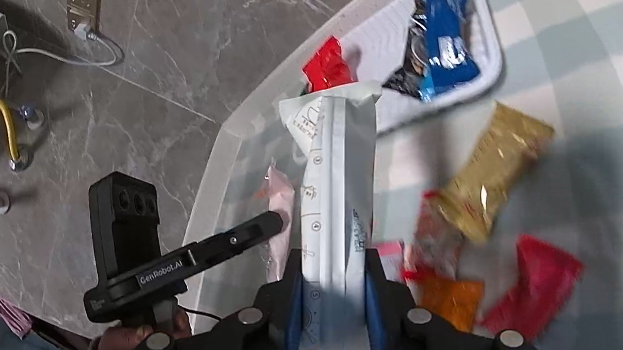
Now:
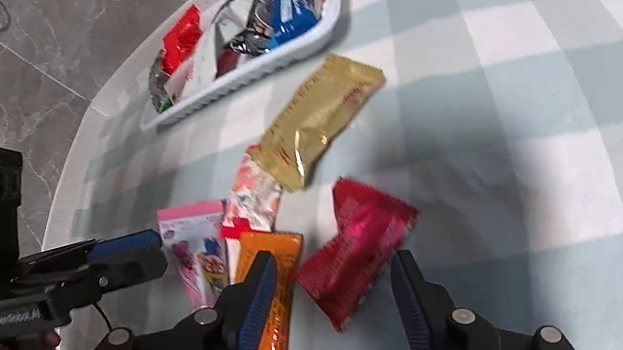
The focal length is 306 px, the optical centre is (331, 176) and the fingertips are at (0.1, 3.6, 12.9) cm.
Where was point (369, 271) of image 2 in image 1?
[544, 319]
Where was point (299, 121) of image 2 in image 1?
[483, 176]
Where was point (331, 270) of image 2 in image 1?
[515, 318]
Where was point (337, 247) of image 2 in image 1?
[519, 297]
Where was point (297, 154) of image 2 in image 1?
[484, 209]
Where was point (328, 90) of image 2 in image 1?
[505, 146]
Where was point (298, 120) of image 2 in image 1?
[482, 175]
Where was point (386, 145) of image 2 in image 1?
[559, 202]
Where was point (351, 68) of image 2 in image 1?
[523, 122]
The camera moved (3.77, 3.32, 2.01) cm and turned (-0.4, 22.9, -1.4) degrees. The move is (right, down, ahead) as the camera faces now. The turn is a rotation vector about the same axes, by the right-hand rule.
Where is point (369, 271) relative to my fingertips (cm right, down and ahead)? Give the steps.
Same point in image 1: (544, 319)
Lens distortion: too large to triangulate
Estimated depth ≈ 13.4 cm
Right of the camera = (x - centre x) * depth / focal length = (369 - 331) * 13.4 / 306 = 1.7 cm
Down from the camera = (y - centre y) * depth / focal length = (271 - 176) * 13.4 / 306 = 4.2 cm
From the fingertips = (right, down, depth) - fingertips = (1.7, 4.2, 13.4) - (0.1, 3.6, 12.9) = (1.6, 0.6, 0.5) cm
Between the fingers? yes
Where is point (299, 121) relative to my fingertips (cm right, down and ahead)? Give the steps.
Same point in image 1: (483, 176)
Lens distortion: significant, but it mostly cancels in the depth
Corrected for the turn = (483, 176) rotated by (0.4, -22.9, 1.4) degrees = (350, 176)
Parallax in y = 176 - 121 = 55 px
Pixels from centre = 176 - 176 = 0 px
Depth = (focal length * move down - pixels from centre * move ahead) / parallax = (306 * 3.32 - 0 * 2.01) / 55 = (1015.92 - 0) / 55 = 1015.92 / 55 = 18.5 cm
Right of the camera = (x - centre x) * depth / focal length = (299 - 331) * 18.5 / 306 = -1.9 cm
Down from the camera = (y - centre y) * depth / focal length = (121 - 176) * 18.5 / 306 = -3.3 cm
From the fingertips = (right, down, depth) - fingertips = (-1.9, -3.3, 18.5) - (0.1, 3.6, 12.9) = (-2.0, -6.9, 5.6) cm
Between the fingers? no
